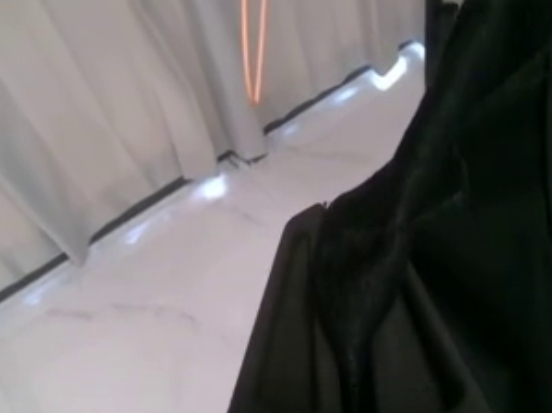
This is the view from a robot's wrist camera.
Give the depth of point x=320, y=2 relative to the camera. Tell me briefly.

Roughly 1.63m from the viewpoint.

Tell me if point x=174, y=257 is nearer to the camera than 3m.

Yes.

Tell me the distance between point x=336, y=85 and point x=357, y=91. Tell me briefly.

About 0.06m.

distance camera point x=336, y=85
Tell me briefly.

1.84m.

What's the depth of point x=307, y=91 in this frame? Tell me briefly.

I'd estimate 1.79m.

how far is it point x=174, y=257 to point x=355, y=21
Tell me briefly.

I get 0.85m.

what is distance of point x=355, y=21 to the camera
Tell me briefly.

That's 1.74m.

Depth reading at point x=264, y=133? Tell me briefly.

Looks like 1.75m.

